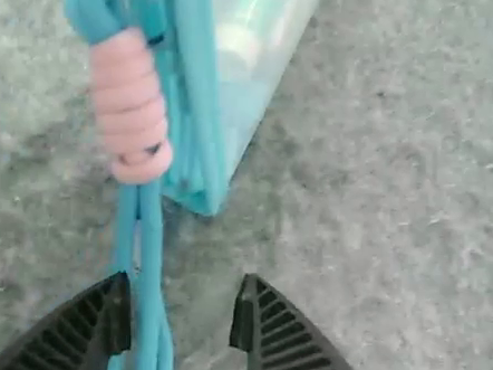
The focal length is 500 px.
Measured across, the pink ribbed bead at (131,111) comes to 1.6 cm.
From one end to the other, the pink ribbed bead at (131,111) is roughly 3.5 cm.
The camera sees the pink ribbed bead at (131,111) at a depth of 11.5 cm.
